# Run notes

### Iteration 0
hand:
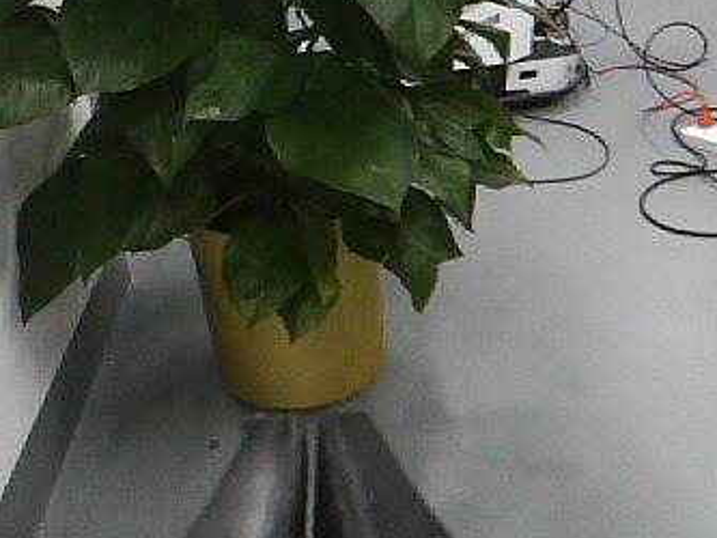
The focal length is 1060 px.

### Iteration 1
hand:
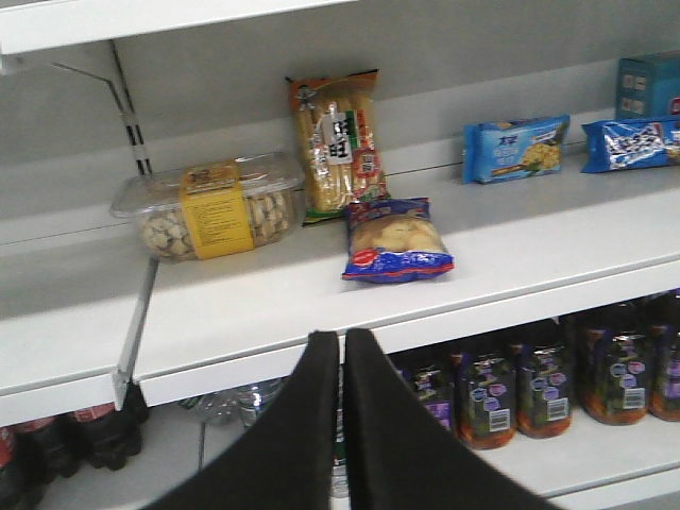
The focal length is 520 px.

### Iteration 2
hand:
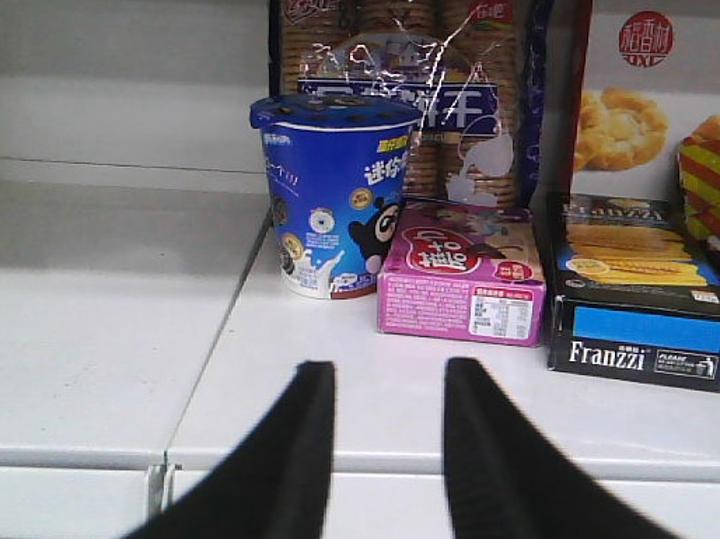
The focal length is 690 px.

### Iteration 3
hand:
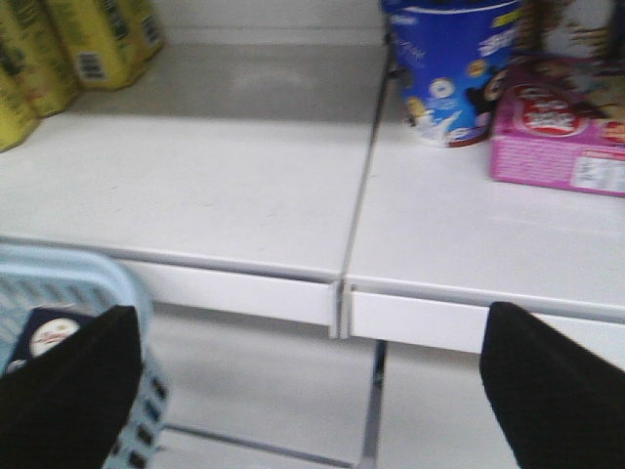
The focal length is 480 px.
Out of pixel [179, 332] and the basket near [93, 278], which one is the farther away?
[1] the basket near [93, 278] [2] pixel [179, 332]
2
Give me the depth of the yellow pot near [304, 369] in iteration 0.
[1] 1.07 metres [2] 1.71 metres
2
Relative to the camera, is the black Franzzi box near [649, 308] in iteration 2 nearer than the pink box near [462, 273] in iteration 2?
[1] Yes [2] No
1
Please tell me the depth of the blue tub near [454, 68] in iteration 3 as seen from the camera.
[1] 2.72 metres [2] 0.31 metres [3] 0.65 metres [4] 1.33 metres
2
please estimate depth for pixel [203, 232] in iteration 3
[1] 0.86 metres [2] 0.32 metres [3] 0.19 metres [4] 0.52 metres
2
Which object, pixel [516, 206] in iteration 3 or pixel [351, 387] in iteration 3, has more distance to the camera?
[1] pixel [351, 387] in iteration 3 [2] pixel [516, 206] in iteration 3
1
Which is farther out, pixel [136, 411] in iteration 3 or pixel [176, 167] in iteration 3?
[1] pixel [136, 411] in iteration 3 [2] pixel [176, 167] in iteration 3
2
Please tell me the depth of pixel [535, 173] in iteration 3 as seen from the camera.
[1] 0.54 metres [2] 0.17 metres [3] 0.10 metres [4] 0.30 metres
4
